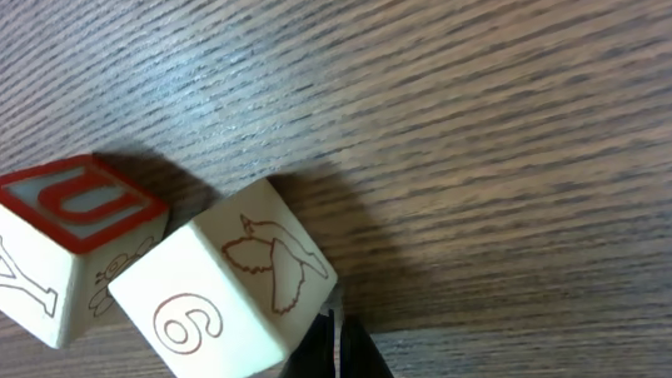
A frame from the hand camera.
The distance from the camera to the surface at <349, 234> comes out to 9.4 centimeters.
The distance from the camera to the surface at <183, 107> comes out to 9.8 centimeters.
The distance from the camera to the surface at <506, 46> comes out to 7.3 centimeters.
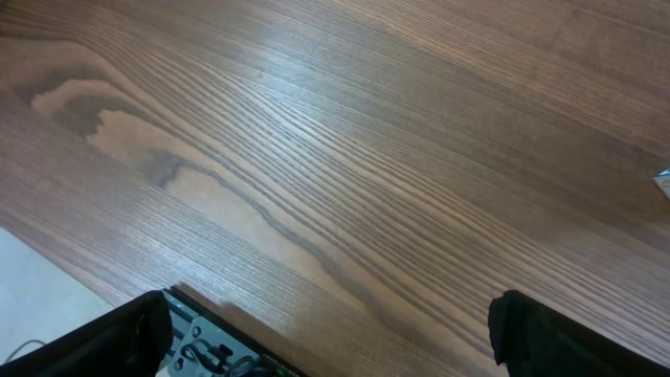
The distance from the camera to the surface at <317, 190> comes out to 35.3 centimeters.
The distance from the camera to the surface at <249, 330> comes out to 34.6 centimeters.
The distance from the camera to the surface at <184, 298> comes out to 35.3 centimeters.
